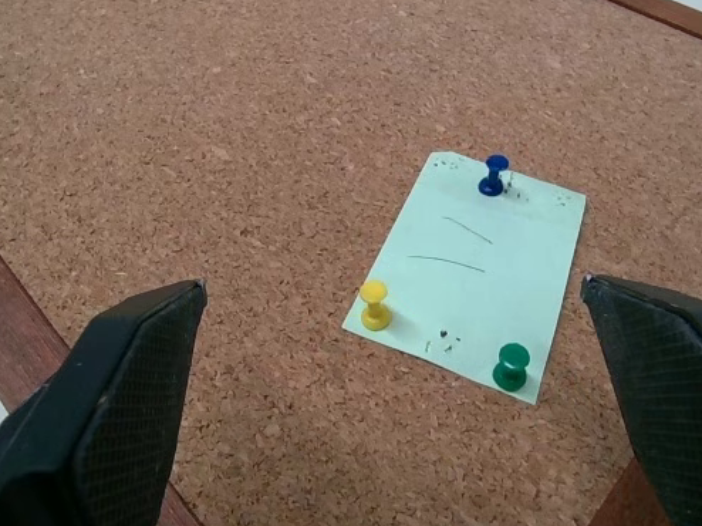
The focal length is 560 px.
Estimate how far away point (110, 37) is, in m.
0.221
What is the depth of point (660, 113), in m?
0.200
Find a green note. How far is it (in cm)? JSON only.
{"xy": [471, 272], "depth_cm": 15.3}
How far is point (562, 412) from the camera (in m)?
0.130
